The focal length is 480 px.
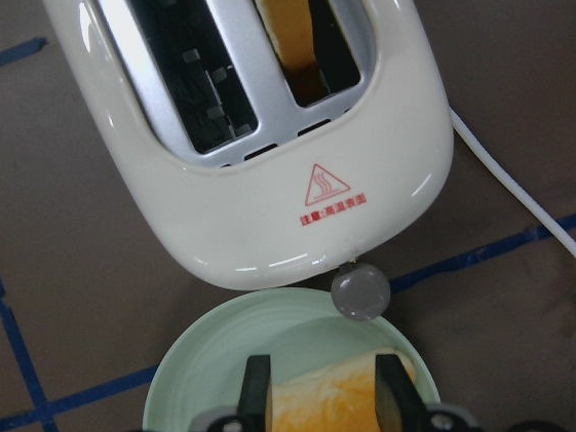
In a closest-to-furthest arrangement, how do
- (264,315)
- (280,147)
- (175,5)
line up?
(280,147) → (175,5) → (264,315)

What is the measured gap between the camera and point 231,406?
330 mm

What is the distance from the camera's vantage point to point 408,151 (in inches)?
6.90

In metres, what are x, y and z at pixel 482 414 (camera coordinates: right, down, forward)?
(0.135, 0.138, 0.334)

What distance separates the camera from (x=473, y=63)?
329mm

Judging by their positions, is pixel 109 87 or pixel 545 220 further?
pixel 545 220

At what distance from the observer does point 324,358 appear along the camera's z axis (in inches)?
12.98

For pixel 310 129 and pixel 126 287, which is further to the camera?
pixel 126 287

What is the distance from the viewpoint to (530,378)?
13.09 inches

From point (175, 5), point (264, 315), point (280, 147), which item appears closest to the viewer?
point (280, 147)

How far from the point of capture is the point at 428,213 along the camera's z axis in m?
0.331

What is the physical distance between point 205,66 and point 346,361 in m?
0.206

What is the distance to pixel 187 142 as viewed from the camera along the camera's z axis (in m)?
0.178

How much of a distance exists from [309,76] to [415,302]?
20.2cm

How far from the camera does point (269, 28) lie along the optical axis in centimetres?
16.1

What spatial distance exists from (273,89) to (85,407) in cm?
28.0

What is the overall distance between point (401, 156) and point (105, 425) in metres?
0.291

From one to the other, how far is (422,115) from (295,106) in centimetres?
4.7

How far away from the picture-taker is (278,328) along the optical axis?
0.328 meters

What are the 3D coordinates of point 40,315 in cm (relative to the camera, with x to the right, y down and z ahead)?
(-17.5, 7.0, 33.8)

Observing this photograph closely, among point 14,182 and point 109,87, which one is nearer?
point 109,87

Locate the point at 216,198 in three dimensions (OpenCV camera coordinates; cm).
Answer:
(-2.6, -0.6, 17.6)
